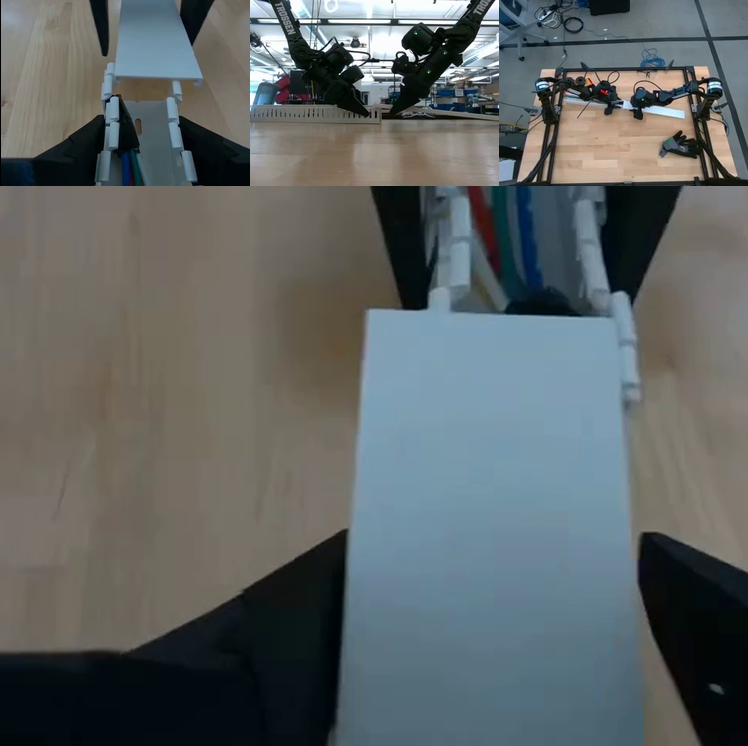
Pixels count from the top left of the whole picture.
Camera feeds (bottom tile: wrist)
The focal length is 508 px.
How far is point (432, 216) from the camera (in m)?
0.117
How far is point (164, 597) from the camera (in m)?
0.133
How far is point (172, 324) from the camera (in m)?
0.165
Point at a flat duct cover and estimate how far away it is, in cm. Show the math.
Position in the image: (490, 511)
Edges: (351, 528), (628, 528)
Size in pixels = 628 - 351 = 277 px
True size ≈ 4.5 cm
Depth = focal length · true size / size in pixels = 508 · 4.5 / 277 = 8.3 cm
